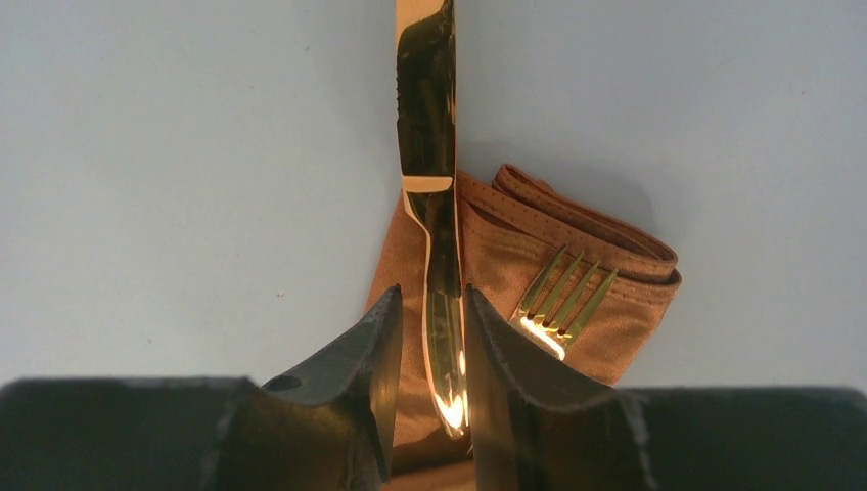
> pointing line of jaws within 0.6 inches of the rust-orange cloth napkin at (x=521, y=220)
no
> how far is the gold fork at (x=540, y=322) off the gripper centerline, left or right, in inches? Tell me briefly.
Close to 1.5 inches to the right.
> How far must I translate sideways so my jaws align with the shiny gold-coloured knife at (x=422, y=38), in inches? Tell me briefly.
About 0.1 inches to the left.
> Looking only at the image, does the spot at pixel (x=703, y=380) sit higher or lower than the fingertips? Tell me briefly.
The spot at pixel (x=703, y=380) is lower in the image.
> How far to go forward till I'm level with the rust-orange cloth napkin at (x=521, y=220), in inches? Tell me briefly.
0.6 inches or so.
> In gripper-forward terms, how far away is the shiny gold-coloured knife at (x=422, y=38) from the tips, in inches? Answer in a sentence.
The shiny gold-coloured knife at (x=422, y=38) is 1.8 inches ahead.
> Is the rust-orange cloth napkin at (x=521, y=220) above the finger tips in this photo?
Yes.
